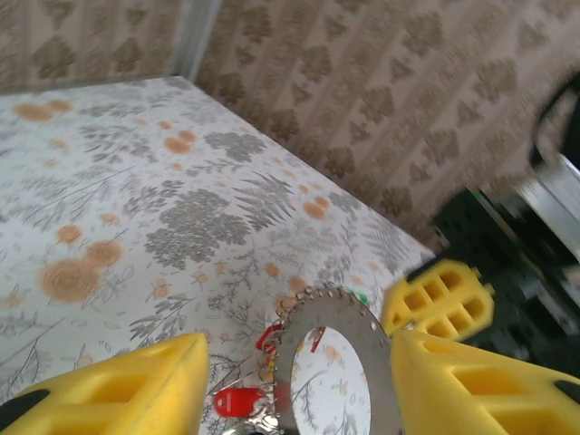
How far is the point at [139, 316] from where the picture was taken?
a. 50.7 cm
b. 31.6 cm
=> b
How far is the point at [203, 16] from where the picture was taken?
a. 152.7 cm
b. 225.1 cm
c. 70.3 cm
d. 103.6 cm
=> c
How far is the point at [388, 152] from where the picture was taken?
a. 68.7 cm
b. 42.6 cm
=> a
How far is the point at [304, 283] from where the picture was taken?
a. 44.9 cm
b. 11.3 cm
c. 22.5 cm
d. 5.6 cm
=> a
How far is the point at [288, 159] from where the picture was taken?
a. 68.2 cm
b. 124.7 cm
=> a
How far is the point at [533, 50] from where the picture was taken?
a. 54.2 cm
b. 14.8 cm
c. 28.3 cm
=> a
